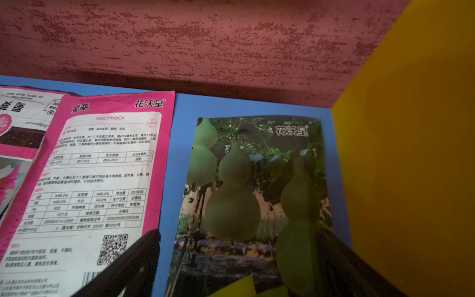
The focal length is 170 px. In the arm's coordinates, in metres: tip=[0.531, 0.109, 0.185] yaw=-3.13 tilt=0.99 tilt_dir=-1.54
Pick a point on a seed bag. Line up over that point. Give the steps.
Seed bag: pixel (251, 185)
Where the gripper would land: (235, 241)
Error right in the picture: about 0.011 m
Error up in the picture: about 0.036 m
Picture right, in the arm's axes = (cos(yaw), sin(yaw)) = (cos(-3.13), sin(-3.13)) = (-1.000, -0.012)
Picture up, in the arm's axes = (-sin(yaw), cos(yaw)) = (0.012, -1.000)
Move = error right * picture right + error up * picture up = 0.011 * (-1.000, -0.012) + 0.036 * (0.012, -1.000) = (-0.011, -0.036) m
Goal = tip + move = (0.531, 0.109) + (-0.011, -0.036) = (0.520, 0.073) m
Distance to move = sqrt((-0.011)^2 + (-0.036)^2) = 0.038 m
Lined up to begin with (within 0.02 m)? 0.038 >= 0.02, so no
